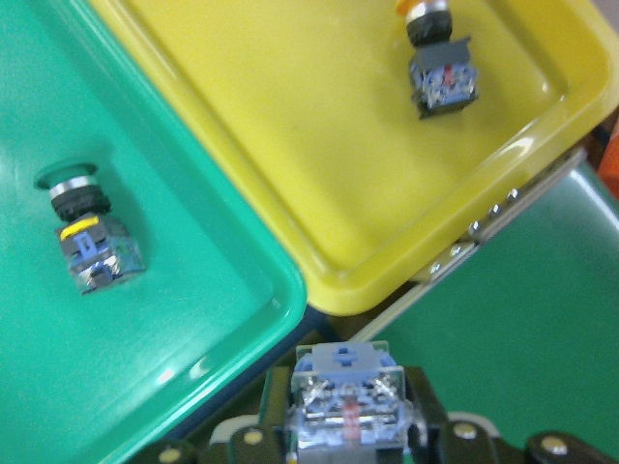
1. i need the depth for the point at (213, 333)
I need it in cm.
Around 29.7 cm.
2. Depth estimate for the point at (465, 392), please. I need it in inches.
Around 9.3 in.
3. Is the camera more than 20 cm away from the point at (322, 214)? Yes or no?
Yes.
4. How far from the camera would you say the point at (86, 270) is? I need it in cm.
Around 26.1 cm.
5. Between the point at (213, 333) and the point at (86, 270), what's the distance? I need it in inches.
Around 3.4 in.
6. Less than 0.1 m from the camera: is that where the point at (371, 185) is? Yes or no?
No.
